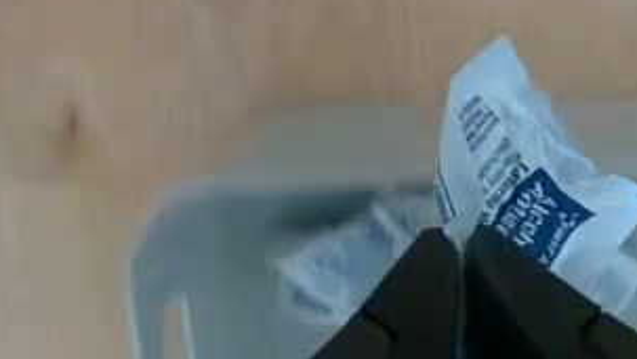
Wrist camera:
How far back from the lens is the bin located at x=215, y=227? 234 millimetres
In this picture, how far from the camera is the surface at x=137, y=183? 230 millimetres
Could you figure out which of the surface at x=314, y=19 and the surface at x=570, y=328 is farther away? the surface at x=314, y=19
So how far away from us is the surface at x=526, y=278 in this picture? 82 millimetres
